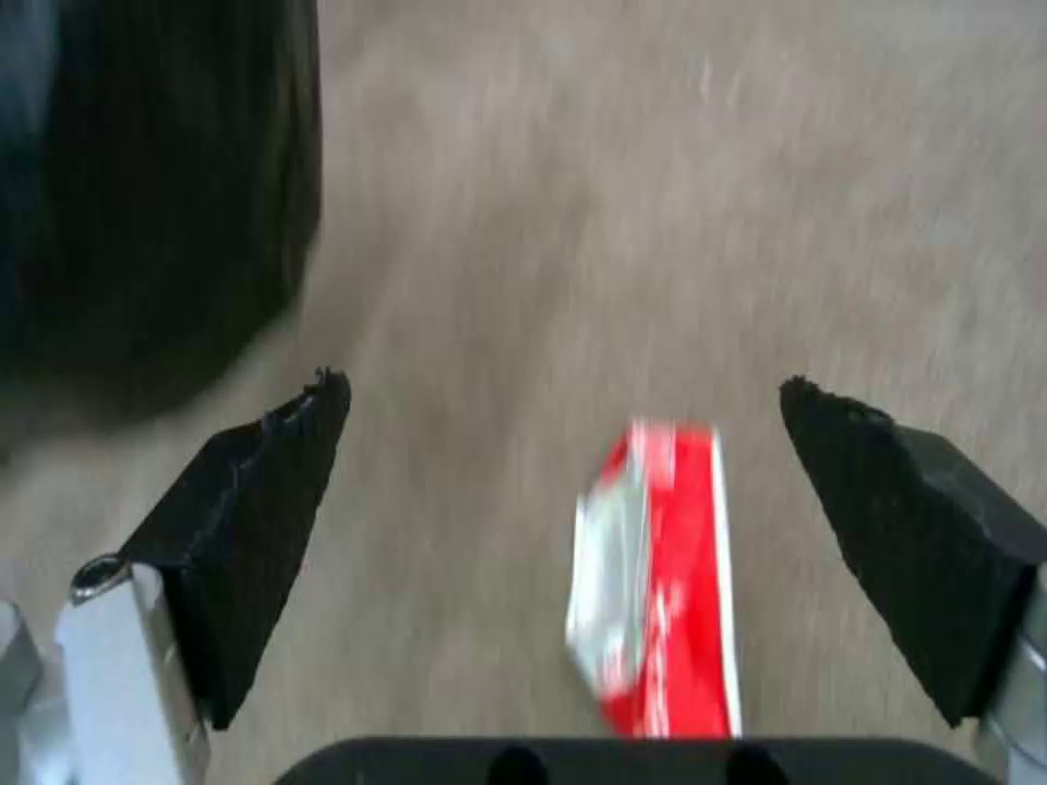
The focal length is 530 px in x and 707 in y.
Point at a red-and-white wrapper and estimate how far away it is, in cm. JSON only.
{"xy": [649, 612], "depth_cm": 31.5}
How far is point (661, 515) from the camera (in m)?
0.34
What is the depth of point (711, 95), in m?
0.50
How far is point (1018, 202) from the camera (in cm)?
40.5
